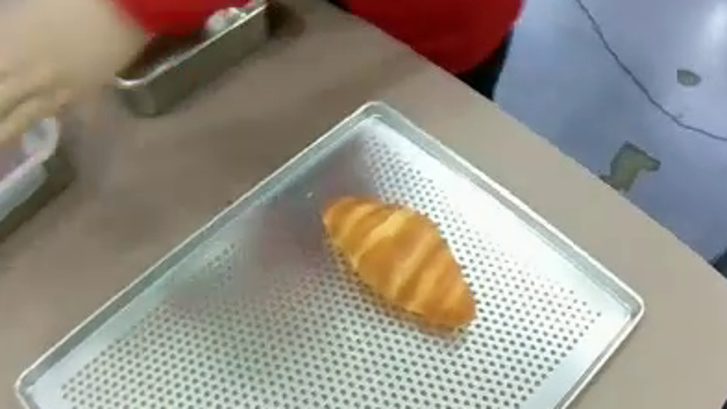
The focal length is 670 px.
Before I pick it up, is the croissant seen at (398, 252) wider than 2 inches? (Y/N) Y
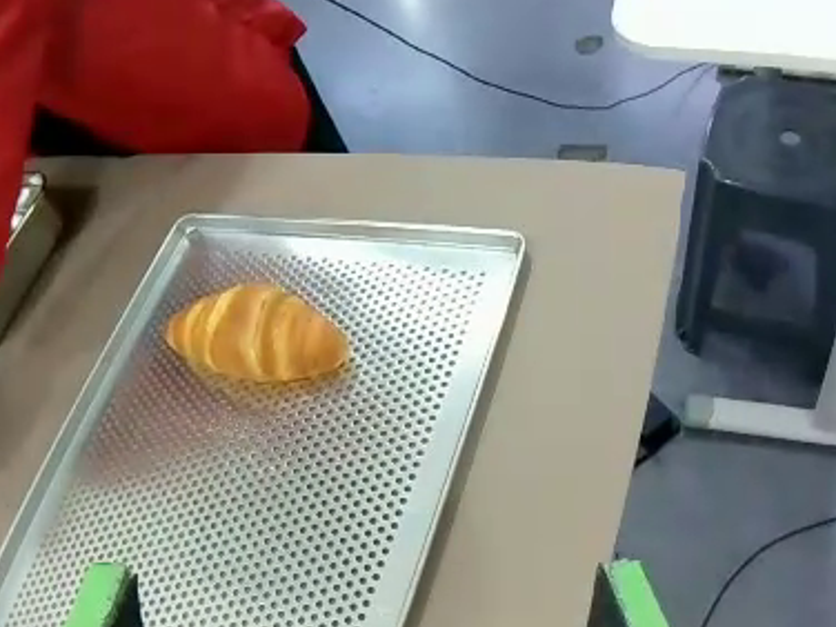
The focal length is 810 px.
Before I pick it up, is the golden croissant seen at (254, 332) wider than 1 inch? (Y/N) Y
